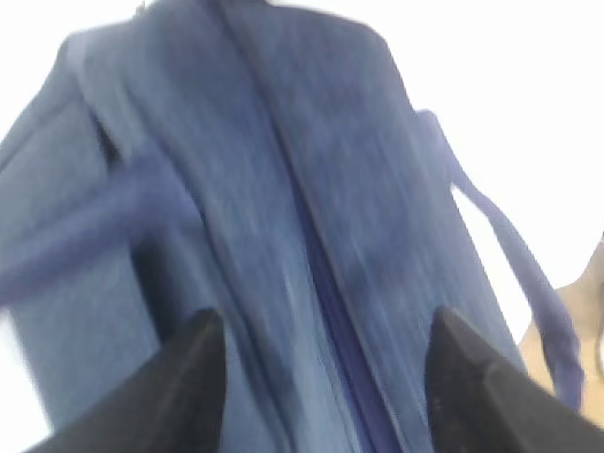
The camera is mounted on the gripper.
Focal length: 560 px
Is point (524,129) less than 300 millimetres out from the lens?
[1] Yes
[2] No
[2] No
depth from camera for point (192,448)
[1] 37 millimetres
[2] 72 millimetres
[2] 72 millimetres
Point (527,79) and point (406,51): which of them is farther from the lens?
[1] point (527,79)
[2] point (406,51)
[1] point (527,79)
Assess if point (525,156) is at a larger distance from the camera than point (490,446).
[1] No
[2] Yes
[2] Yes
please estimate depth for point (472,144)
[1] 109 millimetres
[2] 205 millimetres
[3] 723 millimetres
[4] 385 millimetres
[4] 385 millimetres
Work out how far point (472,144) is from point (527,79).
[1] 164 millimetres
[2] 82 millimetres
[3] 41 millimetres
[2] 82 millimetres
